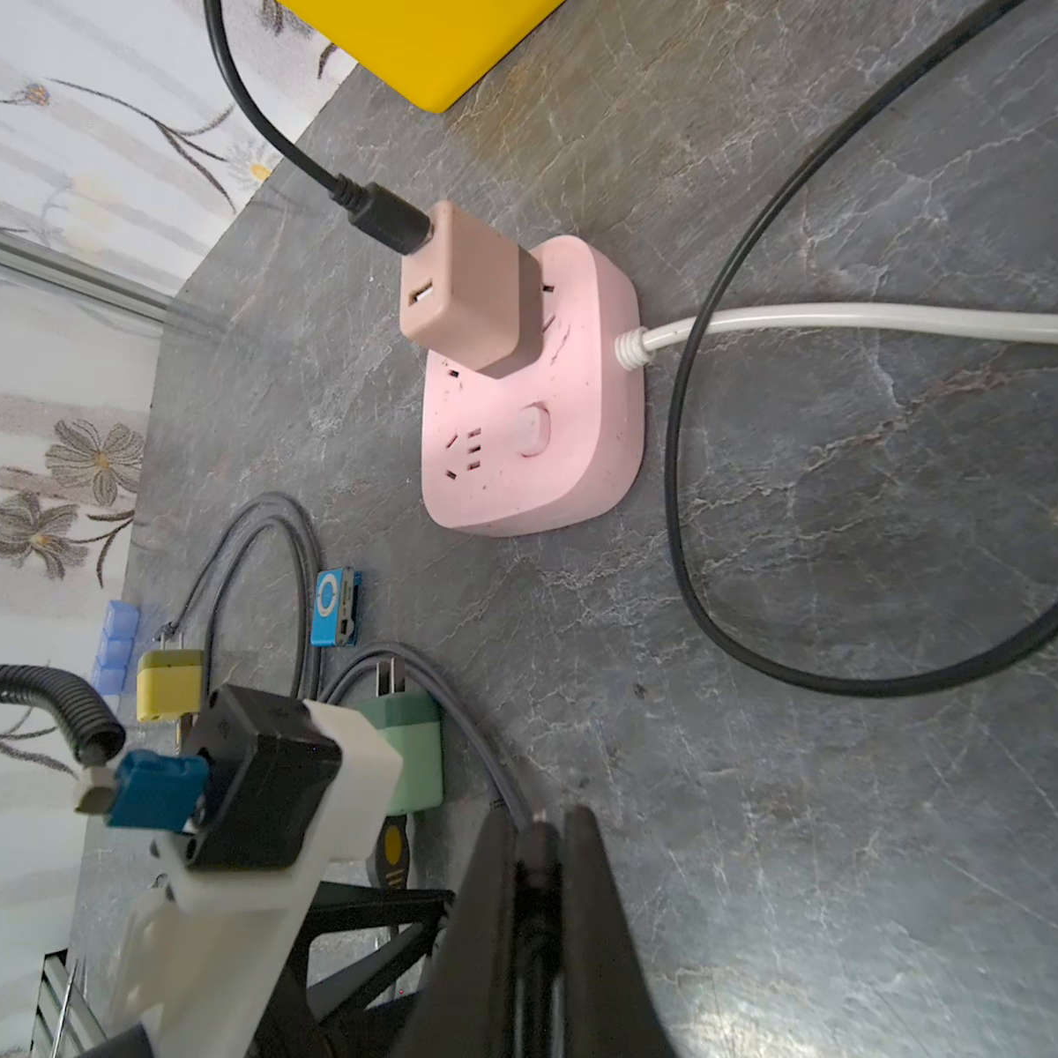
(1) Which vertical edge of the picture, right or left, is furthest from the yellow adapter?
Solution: right
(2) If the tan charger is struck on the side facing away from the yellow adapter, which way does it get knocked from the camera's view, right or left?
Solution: left
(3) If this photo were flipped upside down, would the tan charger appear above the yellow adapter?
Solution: no
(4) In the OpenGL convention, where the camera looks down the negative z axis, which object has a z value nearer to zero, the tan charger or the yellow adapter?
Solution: the tan charger
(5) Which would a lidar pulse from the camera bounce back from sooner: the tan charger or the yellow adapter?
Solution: the tan charger
